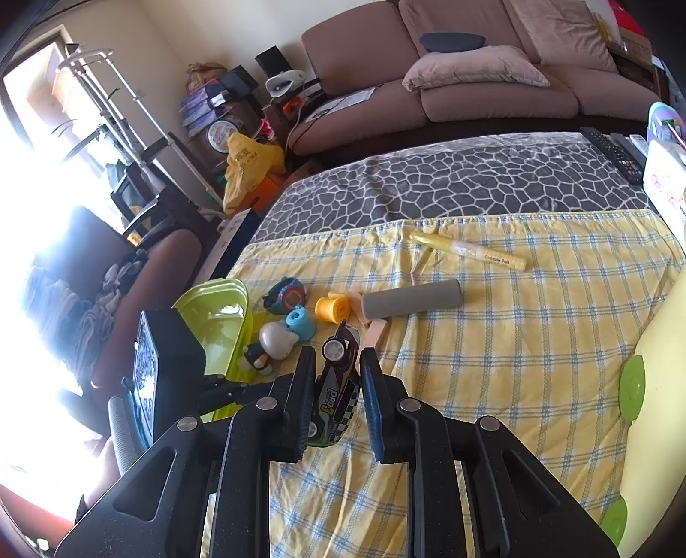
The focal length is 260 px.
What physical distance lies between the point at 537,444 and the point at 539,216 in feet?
0.86

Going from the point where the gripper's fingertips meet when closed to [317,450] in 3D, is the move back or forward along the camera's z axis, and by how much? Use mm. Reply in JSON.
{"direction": "forward", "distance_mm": 87}

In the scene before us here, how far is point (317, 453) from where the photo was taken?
0.21 m

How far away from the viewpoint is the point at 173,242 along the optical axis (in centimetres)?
82.0

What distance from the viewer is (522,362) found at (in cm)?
18.3

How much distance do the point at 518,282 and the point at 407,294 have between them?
0.12 meters

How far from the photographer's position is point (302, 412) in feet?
0.27

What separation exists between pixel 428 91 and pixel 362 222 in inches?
28.83

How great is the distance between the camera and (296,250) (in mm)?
429

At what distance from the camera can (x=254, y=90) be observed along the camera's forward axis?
4.541 feet

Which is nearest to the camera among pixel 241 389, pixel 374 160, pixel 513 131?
pixel 241 389

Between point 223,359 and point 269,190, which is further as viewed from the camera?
point 269,190

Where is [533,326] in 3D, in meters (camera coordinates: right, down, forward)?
(0.184, 0.038, 0.195)

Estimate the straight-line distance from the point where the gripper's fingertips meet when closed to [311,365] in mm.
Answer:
25

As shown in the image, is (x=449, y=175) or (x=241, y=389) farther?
(x=449, y=175)

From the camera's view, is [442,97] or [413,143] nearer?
[442,97]

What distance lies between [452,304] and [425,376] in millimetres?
73

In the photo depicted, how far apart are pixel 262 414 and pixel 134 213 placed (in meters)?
1.55

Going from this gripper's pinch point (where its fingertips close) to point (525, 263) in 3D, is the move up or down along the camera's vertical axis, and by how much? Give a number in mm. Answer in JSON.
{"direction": "up", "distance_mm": 59}

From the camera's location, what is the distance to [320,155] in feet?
3.48

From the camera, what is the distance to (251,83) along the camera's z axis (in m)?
1.29

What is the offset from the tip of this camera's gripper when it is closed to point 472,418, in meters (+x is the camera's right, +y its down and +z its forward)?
(0.111, 0.074, 0.048)

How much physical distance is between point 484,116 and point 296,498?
107.4 cm

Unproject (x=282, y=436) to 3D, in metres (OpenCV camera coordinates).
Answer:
(-0.017, 0.047, 0.072)

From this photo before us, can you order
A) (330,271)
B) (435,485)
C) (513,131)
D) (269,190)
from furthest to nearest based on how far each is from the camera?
(269,190) > (513,131) > (330,271) > (435,485)

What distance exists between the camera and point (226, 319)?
1.299 ft

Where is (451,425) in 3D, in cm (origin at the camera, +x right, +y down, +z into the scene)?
(3.7, 4.5, 7.1)
